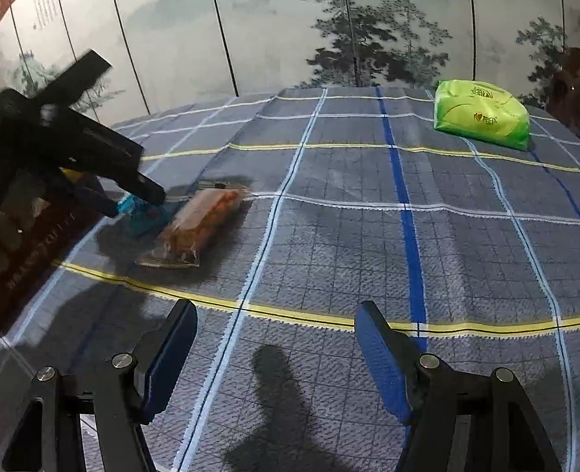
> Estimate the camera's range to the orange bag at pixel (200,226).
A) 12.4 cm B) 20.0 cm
B
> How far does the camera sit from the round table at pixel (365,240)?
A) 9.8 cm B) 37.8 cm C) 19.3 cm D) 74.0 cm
C
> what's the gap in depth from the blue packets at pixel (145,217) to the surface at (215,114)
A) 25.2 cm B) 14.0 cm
A
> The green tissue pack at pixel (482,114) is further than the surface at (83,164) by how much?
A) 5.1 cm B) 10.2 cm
B
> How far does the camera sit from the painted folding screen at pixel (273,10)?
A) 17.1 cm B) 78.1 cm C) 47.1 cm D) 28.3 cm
B
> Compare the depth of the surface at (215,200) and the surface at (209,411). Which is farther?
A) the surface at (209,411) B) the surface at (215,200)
B
